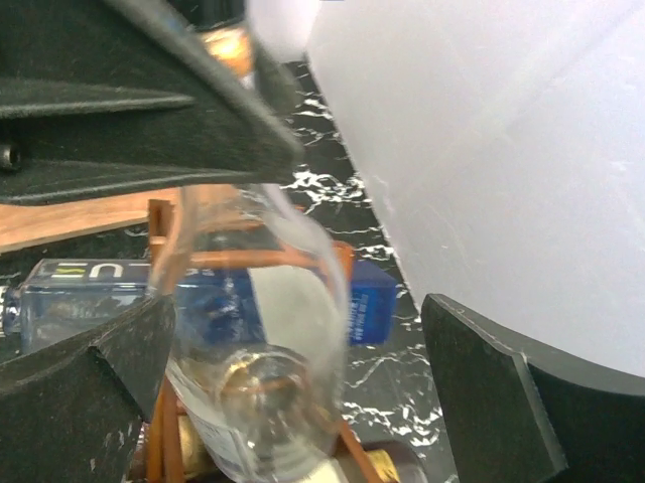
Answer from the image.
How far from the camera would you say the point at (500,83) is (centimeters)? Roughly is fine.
approximately 45 centimeters
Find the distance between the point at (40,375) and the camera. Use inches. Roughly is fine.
approximately 3 inches
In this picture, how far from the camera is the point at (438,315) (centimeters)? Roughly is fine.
approximately 13 centimeters
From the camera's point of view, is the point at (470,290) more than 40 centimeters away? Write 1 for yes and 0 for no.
1
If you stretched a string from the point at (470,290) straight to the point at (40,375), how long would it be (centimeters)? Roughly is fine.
approximately 49 centimeters
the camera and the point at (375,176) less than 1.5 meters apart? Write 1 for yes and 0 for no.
1
